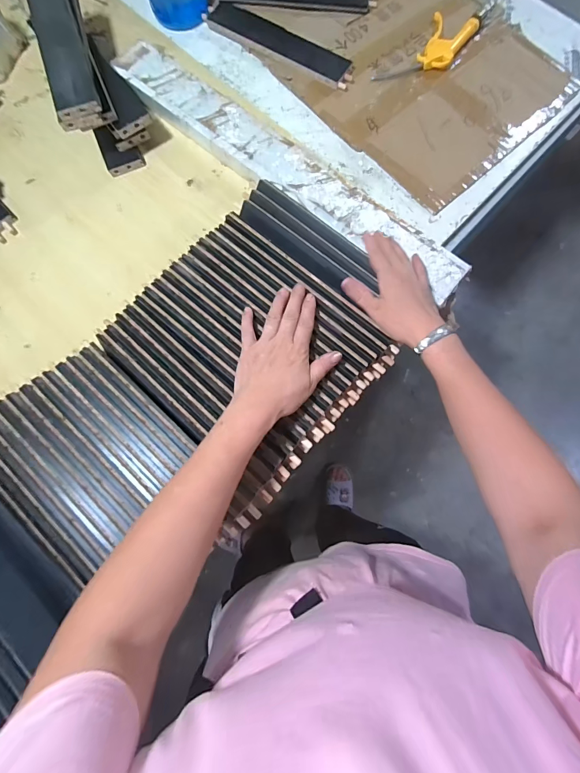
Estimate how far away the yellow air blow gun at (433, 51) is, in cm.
63.5
